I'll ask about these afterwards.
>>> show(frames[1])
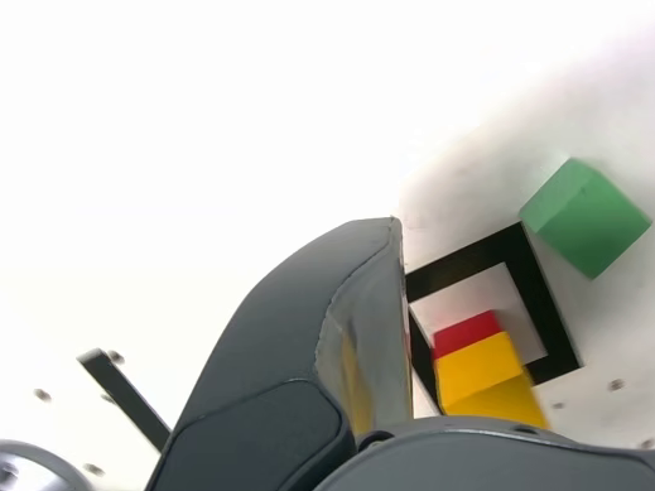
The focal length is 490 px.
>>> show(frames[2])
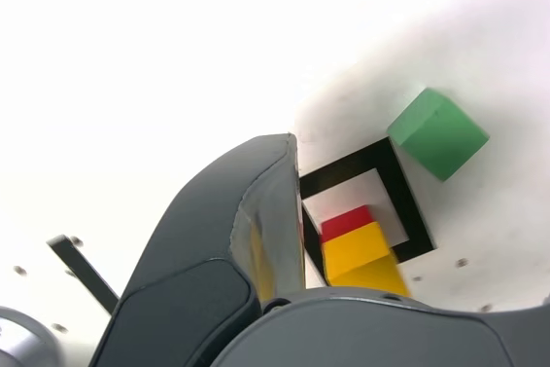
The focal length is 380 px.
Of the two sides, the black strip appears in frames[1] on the left.
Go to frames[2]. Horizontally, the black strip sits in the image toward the left.
